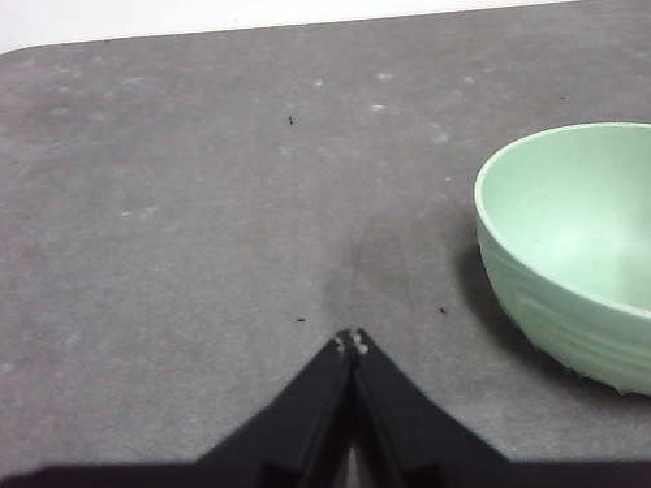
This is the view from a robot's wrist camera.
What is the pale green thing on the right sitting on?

a grey, speckled surface

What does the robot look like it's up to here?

perhaps reaching toward a bowl

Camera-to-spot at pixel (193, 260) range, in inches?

Maybe 13.9 inches.

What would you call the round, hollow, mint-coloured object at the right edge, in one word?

bowl

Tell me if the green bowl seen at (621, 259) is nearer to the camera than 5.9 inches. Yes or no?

no

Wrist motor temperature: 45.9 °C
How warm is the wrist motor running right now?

45.9 °C

